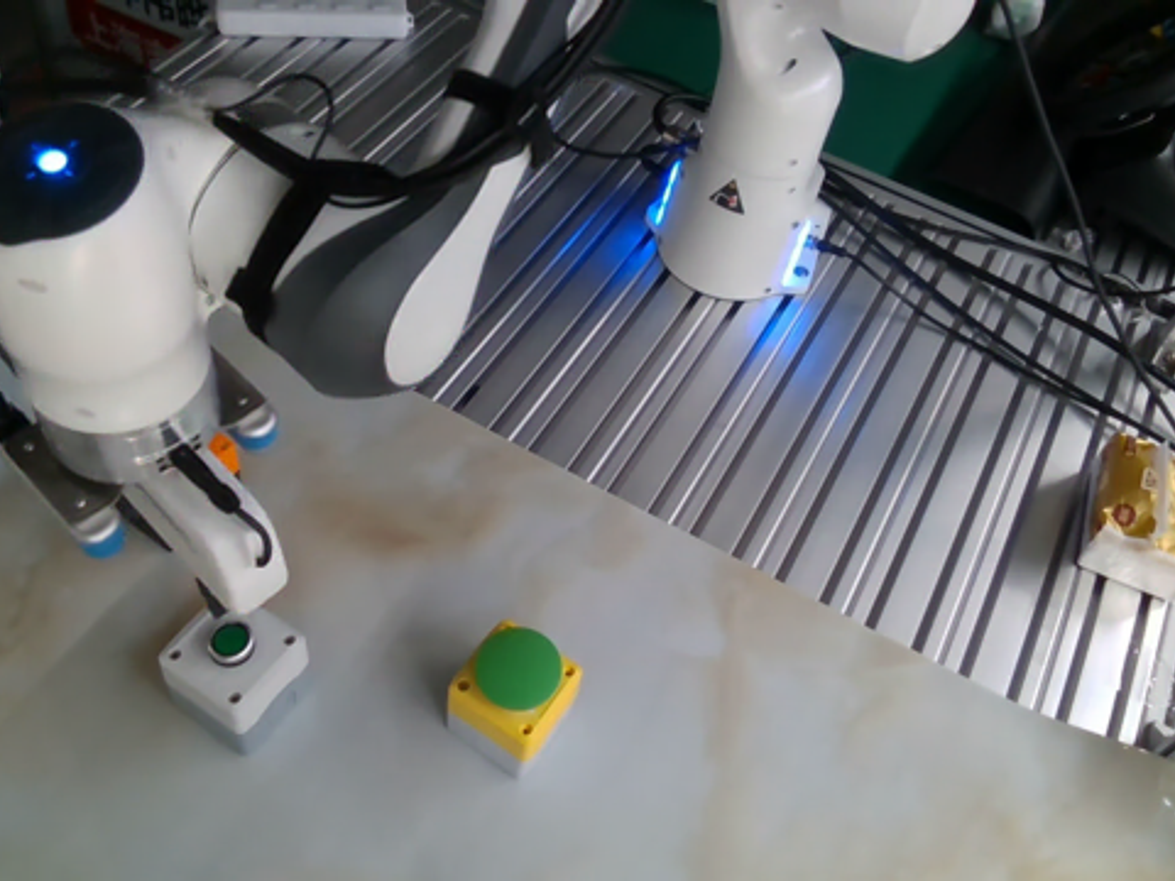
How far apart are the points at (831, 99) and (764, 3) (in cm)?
10.8
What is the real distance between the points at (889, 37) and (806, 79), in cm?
10.8
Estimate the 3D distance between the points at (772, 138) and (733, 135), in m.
0.037
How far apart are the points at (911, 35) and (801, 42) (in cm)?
13.4
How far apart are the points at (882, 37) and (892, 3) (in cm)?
3.1
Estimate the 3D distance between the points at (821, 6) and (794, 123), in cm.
11.9
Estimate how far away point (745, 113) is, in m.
0.978
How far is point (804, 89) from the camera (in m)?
0.955
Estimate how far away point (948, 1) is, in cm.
83.1
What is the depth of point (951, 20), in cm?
84.6
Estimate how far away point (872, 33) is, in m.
0.860
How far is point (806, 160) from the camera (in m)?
1.018
